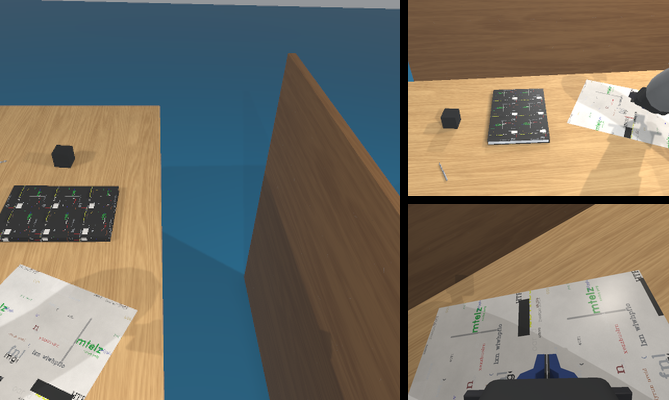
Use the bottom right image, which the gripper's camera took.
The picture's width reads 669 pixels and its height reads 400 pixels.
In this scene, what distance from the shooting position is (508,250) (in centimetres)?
65.0

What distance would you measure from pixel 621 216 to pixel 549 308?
0.691 ft

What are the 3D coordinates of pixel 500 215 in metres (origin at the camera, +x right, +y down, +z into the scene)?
(-0.132, -0.300, 0.542)

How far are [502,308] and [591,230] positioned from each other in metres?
0.196

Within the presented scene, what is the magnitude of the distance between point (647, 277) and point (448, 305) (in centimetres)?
28.6

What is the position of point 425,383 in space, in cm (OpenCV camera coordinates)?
(-13.3, 9.6, 18.8)

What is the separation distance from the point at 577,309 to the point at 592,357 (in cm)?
5.9

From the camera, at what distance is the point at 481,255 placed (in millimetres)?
606

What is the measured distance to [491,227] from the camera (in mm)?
554

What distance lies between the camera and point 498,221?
0.552 m

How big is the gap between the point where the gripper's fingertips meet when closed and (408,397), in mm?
170

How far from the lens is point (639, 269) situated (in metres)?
0.196

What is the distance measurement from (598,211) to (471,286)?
0.866 ft

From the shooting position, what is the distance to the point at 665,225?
0.225 metres

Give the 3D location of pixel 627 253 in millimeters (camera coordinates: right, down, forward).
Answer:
(126, -69, 215)

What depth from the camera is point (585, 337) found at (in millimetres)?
168

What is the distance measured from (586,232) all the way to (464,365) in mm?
266

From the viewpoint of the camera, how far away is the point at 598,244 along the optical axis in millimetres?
238

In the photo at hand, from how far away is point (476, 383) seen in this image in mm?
172
